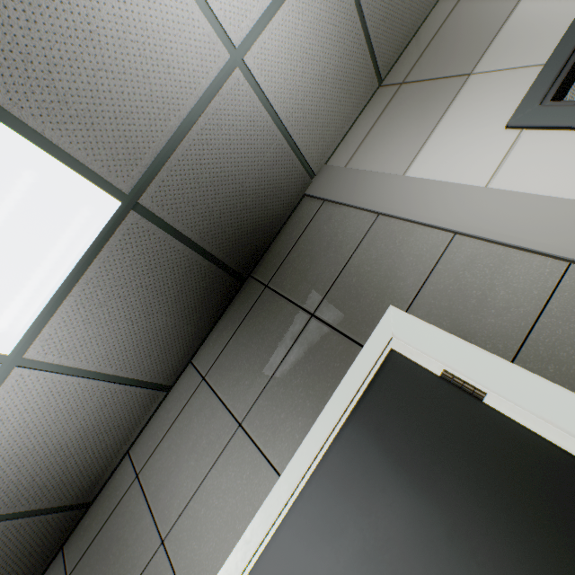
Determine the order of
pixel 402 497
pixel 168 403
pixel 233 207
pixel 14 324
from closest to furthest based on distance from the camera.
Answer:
pixel 402 497 → pixel 14 324 → pixel 233 207 → pixel 168 403

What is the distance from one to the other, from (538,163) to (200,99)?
6.00 ft

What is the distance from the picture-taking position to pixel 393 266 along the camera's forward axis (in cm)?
169

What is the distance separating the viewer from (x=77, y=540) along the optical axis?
2080 millimetres

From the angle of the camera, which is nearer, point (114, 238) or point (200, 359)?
point (114, 238)

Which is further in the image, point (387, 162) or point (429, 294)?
point (387, 162)

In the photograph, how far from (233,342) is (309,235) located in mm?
967

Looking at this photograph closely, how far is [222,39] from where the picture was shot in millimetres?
1534

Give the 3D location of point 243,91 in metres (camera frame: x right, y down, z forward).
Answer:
(-0.26, -1.16, 1.70)

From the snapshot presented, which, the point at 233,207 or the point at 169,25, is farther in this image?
the point at 233,207

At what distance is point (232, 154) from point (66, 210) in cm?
95

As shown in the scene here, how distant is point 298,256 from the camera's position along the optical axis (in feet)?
6.93

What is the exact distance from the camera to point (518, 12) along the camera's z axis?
199cm

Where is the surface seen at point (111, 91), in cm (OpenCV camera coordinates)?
(-80, -90, 131)

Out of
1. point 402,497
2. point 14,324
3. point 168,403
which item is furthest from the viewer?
point 168,403

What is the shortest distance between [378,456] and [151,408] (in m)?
1.67

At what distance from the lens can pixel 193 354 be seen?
7.32ft

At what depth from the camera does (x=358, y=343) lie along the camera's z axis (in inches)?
63.1

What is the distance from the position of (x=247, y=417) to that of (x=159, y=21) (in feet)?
6.92

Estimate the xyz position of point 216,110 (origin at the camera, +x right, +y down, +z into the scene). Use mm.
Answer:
(-407, -1007, 1640)

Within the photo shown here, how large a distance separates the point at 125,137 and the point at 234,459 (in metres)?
1.84

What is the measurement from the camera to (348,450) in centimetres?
139

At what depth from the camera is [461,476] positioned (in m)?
1.14
